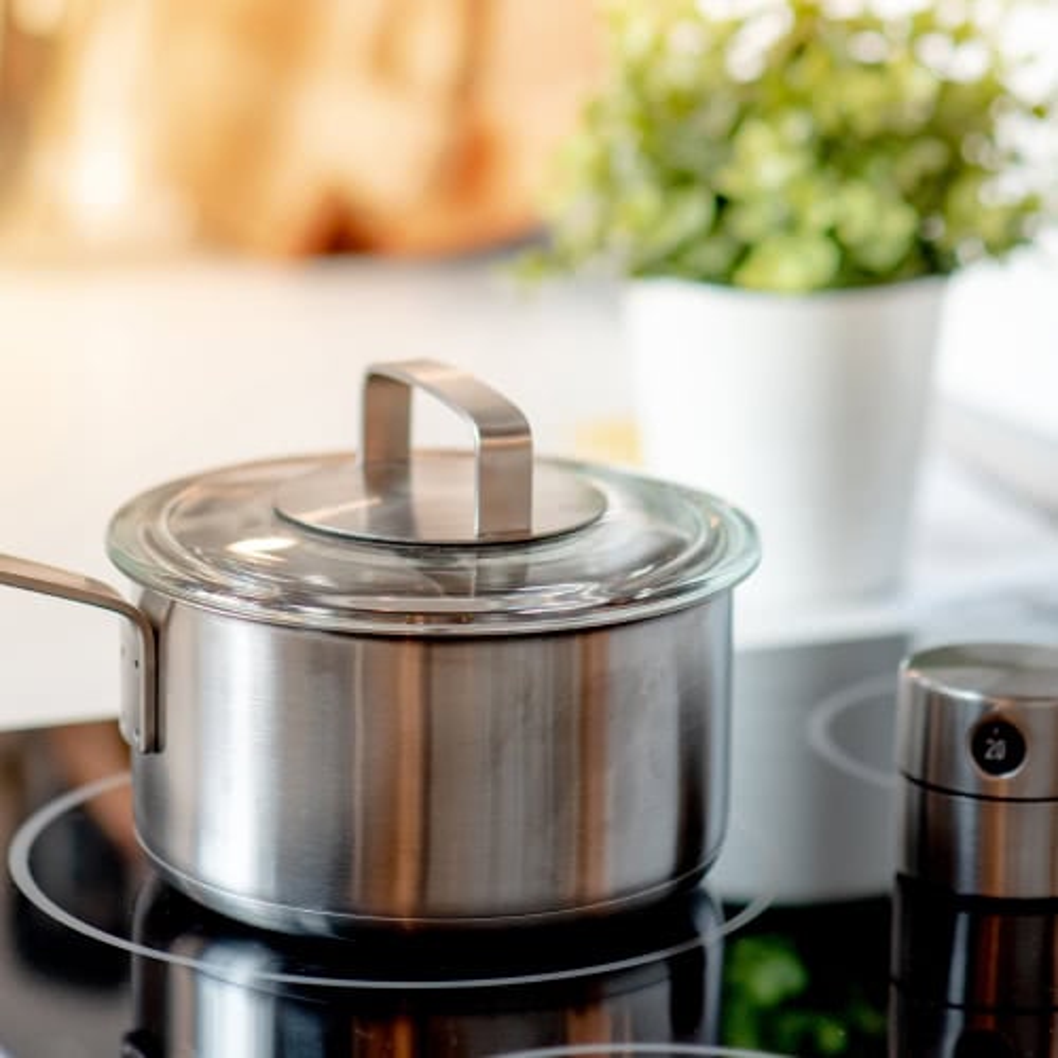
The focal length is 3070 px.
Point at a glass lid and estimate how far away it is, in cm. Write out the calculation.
Location: (432, 532)
Endpoints: (108, 532), (756, 538)
Size in the image = √((756 - 108)² + (538 - 532)²) = 648 px
True size ≈ 17.0 cm
Distance = focal length · true size / size in the image = 3070 · 17.0 / 648 = 80.5 cm
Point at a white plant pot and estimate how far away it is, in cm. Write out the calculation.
Location: (792, 422)
Endpoints: (682, 282), (902, 574)
Size in the image = √((902 - 682)² + (574 - 282)²) = 366 px
True size ≈ 14.1 cm
Distance = focal length · true size / size in the image = 3070 · 14.1 / 366 = 118.3 cm
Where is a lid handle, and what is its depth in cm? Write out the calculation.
Location: (485, 428)
Endpoints: (369, 369), (532, 498)
Size in the image = √((532 - 369)² + (498 - 369)²) = 208 px
True size ≈ 5.5 cm
Distance = focal length · true size / size in the image = 3070 · 5.5 / 208 = 81.2 cm
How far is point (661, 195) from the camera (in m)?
1.18
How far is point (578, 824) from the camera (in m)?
0.79
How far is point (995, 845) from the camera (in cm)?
85.4
